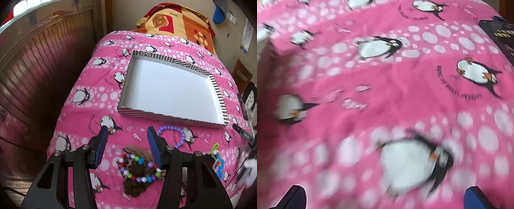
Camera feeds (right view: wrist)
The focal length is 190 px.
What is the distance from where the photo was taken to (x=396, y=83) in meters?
0.17

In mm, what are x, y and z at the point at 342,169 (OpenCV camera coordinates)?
(-31, 46, 127)

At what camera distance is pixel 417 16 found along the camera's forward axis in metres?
0.24

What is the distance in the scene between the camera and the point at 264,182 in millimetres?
123

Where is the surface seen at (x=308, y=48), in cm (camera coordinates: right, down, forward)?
(-10.3, -7.9, 23.3)

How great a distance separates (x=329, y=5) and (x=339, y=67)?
0.579 feet

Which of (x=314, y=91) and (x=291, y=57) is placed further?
(x=291, y=57)

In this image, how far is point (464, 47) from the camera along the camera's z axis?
0.20 m

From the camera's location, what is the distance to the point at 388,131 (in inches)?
5.66

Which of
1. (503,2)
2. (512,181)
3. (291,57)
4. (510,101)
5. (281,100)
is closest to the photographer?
(512,181)

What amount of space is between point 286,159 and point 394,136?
8.9cm

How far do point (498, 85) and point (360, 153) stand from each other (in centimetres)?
14.8

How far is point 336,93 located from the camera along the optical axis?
0.570 feet

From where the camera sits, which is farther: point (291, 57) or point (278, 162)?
point (291, 57)

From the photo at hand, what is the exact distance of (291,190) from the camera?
89mm

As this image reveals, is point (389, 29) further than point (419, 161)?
Yes

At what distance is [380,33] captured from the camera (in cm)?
23.0

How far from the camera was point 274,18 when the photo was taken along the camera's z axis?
30.2 centimetres

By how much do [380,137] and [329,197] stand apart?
58 millimetres

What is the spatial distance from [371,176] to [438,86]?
10.0 cm

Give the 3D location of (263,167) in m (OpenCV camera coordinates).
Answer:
(-0.106, 0.050, 0.131)

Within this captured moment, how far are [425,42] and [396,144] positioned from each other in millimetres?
132

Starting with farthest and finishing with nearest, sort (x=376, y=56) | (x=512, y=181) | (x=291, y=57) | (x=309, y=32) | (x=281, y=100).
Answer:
1. (x=309, y=32)
2. (x=291, y=57)
3. (x=376, y=56)
4. (x=281, y=100)
5. (x=512, y=181)
